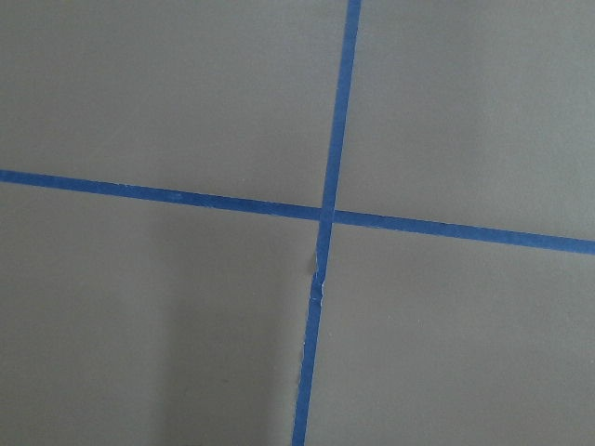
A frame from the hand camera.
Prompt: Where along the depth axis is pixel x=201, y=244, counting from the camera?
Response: 13.4 in

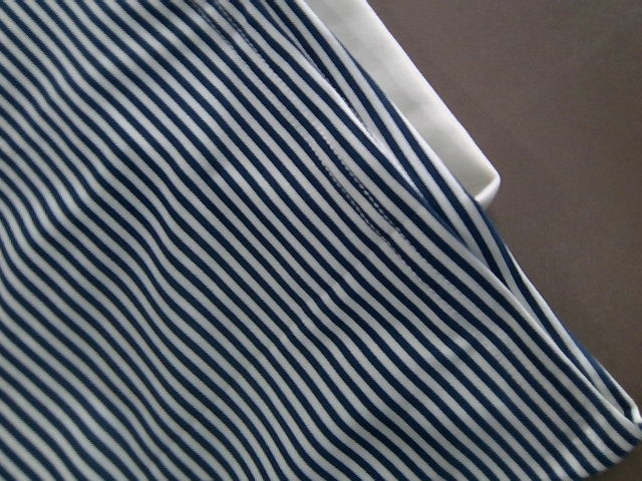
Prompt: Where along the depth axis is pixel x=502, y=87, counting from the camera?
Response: 7.1 in

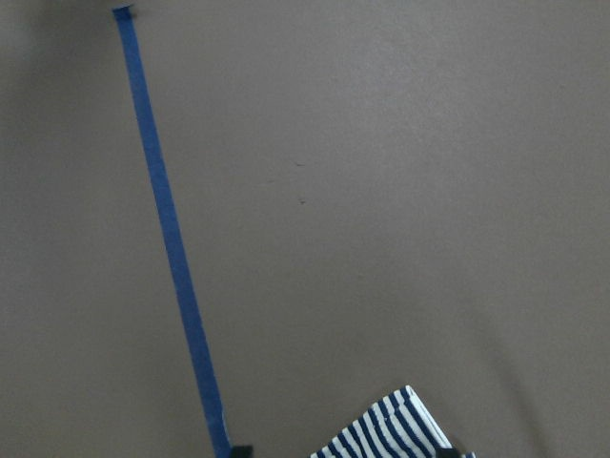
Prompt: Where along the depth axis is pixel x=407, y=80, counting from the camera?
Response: 10.0 in

